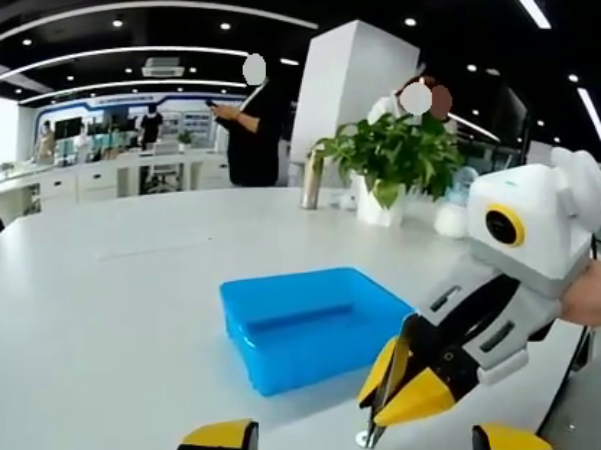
Point 510,114 — depth? A rough figure will do.

58 inches.

what is distance of point 451,316 to the camera
A rough figure will do.

7 inches.

Where along the depth axis is point 171,368, counting from the camera? A rough figure will do.

10 inches.

Distance from camera: which is greater, point 321,351 or point 159,198?

Point 159,198.

If I'm looking through this camera, how far away is point 204,390? A rough figure will do.

9 inches.

the depth at point 153,406? A rough figure will do.

8 inches.

